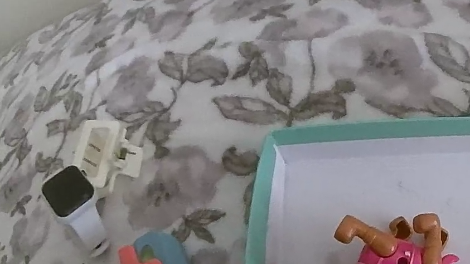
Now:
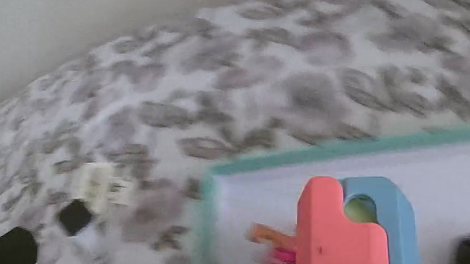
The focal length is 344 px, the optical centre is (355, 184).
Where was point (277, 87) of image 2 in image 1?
[347, 44]
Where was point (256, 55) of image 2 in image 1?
[314, 8]
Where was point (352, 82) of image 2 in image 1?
[440, 48]
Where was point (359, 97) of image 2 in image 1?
[449, 67]
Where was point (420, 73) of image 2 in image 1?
out of view
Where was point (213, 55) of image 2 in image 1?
[257, 5]
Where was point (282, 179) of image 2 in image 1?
[359, 157]
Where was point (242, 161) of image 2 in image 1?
[309, 129]
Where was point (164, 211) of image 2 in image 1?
[189, 189]
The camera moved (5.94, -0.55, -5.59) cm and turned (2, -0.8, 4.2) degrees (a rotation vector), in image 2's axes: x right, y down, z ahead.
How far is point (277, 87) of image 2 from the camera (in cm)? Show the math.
Match in image 1: (347, 44)
Lens distortion: too large to triangulate
Depth ≈ 29.4 cm
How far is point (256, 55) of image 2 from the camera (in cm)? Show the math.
Match in image 1: (314, 8)
Lens distortion: too large to triangulate
Depth ≈ 32.5 cm
